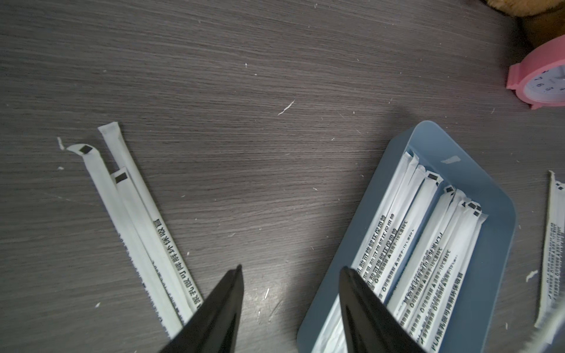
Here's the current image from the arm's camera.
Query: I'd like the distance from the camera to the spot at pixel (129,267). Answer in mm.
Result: Estimated at 156 mm.
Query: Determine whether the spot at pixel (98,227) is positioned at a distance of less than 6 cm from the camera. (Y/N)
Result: N
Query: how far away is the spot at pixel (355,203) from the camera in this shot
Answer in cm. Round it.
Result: Somewhere near 22 cm.
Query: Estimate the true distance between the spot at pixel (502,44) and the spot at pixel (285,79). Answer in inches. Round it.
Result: I'd say 16 in.
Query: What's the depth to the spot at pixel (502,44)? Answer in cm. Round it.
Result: Its depth is about 33 cm.
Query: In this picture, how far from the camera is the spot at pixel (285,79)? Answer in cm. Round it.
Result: That's 21 cm.
